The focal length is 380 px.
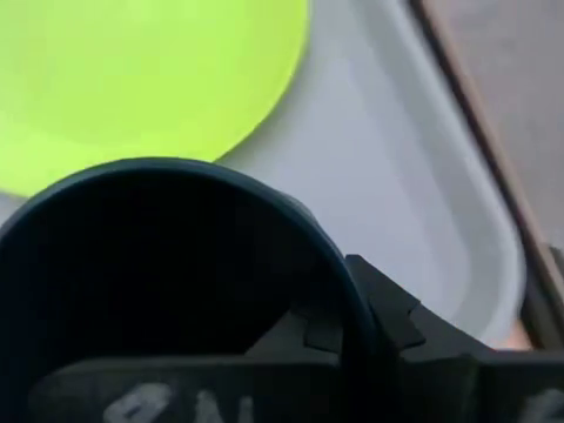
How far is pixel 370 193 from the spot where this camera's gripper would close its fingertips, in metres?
0.125

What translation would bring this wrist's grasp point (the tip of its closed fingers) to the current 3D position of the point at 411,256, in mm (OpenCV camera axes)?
(57, 7, 109)

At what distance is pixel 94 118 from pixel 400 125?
184mm

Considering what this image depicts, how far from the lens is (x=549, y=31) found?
3.512 ft

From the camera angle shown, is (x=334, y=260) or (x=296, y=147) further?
(x=296, y=147)

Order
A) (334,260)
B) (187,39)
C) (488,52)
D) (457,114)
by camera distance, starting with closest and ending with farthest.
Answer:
(334,260)
(457,114)
(187,39)
(488,52)

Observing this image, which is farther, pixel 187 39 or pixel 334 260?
pixel 187 39

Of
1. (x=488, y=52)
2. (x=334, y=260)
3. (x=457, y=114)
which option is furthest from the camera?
(x=488, y=52)

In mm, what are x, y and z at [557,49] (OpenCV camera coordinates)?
(814, -478, 1060)

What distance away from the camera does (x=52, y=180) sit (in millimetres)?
213

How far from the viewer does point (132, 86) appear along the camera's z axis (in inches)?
9.48

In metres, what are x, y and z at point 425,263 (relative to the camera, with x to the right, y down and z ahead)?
(0.084, 0.030, 0.216)

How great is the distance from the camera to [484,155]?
0.690 feet

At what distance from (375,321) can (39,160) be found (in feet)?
0.715

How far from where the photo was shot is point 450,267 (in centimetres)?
21.5

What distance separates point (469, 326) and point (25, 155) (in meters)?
0.263

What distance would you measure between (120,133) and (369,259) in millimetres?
163

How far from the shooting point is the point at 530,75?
1.046 m

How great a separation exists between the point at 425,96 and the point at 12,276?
0.693 ft

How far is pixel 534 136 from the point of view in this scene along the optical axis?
39.67 inches

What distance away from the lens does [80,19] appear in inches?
9.89

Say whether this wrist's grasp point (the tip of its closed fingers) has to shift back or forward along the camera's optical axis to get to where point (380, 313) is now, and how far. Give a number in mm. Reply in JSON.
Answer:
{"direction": "back", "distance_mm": 37}

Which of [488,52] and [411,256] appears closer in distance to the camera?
[411,256]

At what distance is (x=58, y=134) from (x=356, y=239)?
0.601ft

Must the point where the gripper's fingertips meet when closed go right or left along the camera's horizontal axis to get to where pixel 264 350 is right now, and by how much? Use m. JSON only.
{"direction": "left", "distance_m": 0.021}

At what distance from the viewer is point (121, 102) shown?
0.238 meters

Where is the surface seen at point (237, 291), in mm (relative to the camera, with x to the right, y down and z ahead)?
(-15, 27, 130)
